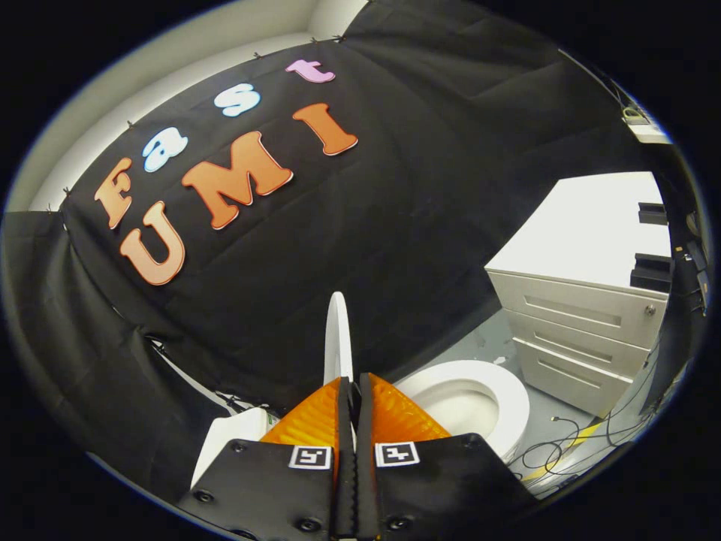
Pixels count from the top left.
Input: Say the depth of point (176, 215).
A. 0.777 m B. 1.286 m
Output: A. 0.777 m
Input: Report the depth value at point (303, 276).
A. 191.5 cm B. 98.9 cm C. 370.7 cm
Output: B. 98.9 cm
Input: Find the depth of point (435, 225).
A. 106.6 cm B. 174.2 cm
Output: A. 106.6 cm
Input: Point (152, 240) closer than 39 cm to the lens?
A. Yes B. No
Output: B. No
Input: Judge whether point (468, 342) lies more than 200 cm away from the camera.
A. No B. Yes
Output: A. No
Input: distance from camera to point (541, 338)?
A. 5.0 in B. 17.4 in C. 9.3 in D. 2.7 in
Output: B. 17.4 in
